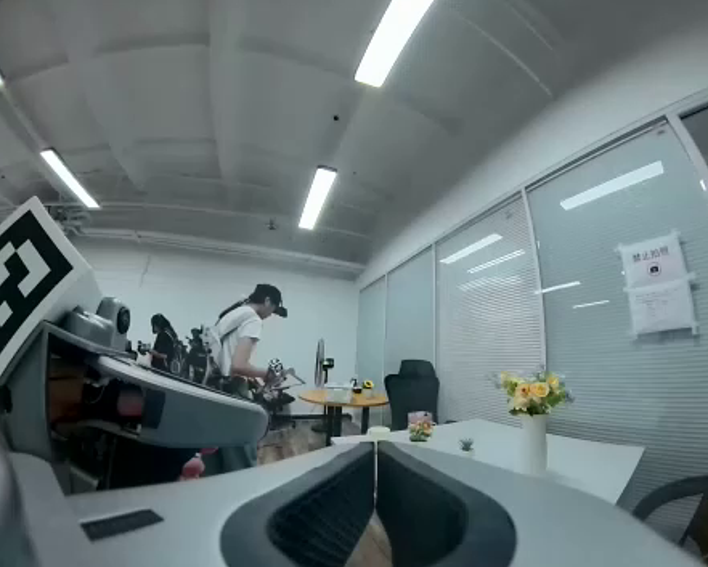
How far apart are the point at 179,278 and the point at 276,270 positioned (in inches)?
64.93

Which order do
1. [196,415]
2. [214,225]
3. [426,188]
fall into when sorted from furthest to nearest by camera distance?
1. [214,225]
2. [426,188]
3. [196,415]

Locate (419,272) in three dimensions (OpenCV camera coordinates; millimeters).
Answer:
(738, -137, 2679)

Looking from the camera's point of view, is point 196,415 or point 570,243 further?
point 570,243

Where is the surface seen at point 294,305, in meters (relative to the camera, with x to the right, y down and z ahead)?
(-1.009, 0.367, 4.064)

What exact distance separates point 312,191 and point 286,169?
0.95 metres

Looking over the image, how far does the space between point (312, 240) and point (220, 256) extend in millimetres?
1578

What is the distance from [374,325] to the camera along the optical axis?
11.592ft

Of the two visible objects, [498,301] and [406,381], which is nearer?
[498,301]

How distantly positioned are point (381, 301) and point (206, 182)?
3218 millimetres

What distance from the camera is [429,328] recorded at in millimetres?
2320

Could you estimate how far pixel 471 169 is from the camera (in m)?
2.12

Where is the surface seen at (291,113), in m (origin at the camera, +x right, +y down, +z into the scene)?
(-0.725, -1.926, 2.511)

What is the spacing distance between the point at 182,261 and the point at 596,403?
519.0 cm

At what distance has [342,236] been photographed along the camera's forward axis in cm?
446.0

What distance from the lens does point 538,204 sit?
4.566ft

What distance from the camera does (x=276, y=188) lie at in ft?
11.71

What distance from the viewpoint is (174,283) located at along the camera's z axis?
3596mm

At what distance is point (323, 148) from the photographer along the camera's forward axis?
293.8 centimetres

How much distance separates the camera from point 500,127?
1.82 m

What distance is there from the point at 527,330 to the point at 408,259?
177.5 cm

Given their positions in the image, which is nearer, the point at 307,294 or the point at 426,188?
the point at 426,188

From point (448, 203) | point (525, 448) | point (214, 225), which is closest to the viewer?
point (525, 448)
